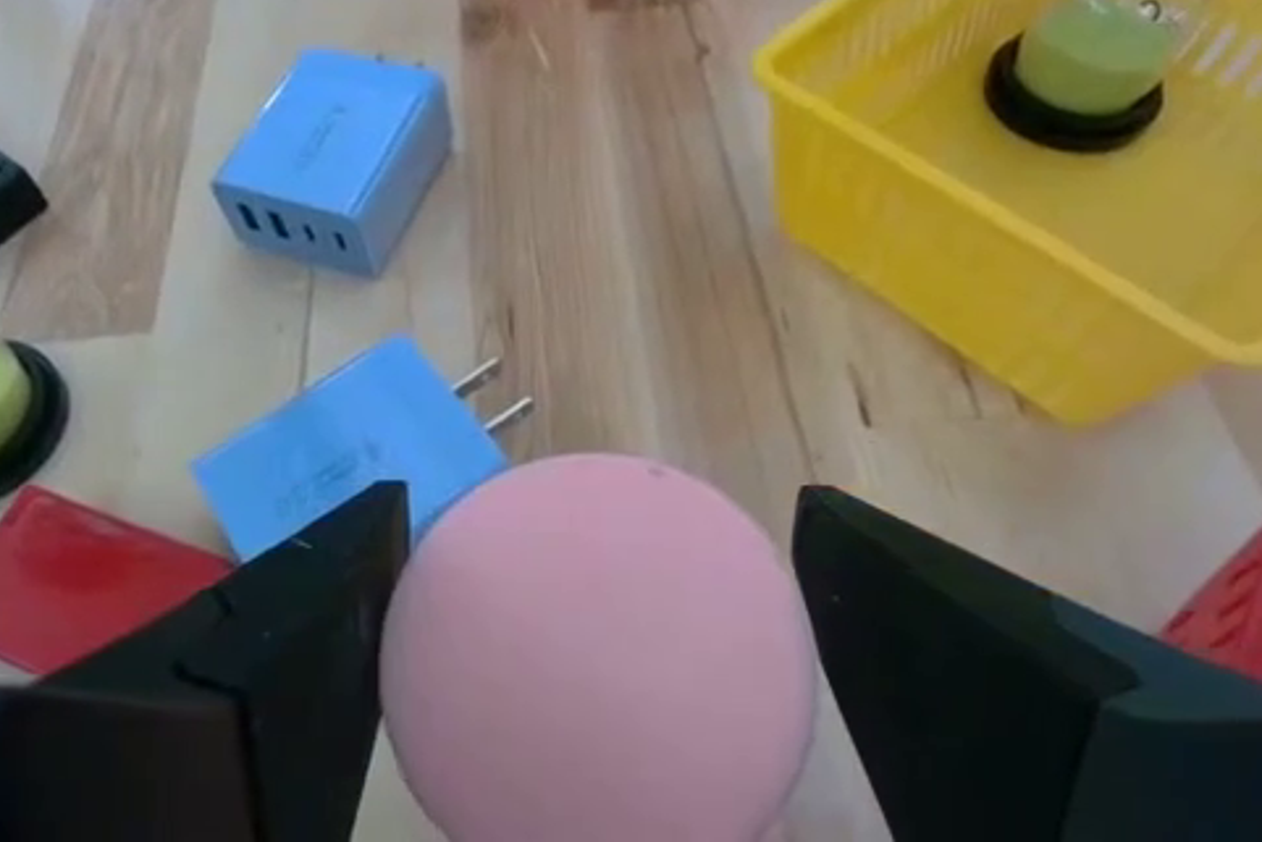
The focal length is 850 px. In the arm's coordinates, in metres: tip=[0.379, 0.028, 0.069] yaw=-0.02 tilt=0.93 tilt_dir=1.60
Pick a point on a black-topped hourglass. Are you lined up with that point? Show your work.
Black-topped hourglass: pixel (1084, 43)
Going straight down, the gripper lands at: (604, 519)
Error right in the picture: about 0.134 m
Error up in the picture: about 0.150 m
Picture right, in the arm's axes = (cos(yaw), sin(yaw)) = (cos(-0.02), sin(-0.02)) = (1.000, -0.020)
Picture up, in the arm's axes = (-sin(yaw), cos(yaw)) = (0.020, 1.000)
Move = error right * picture right + error up * picture up = 0.134 * (1.000, -0.020) + 0.150 * (0.020, 1.000) = (0.137, 0.147) m
Goal = tip + move = (0.379, 0.028) + (0.137, 0.147) = (0.516, 0.175) m
Distance to move = sqrt(0.137^2 + 0.147^2) = 0.201 m
Lined up (within 0.02 m)? 0.201 >= 0.02, so no
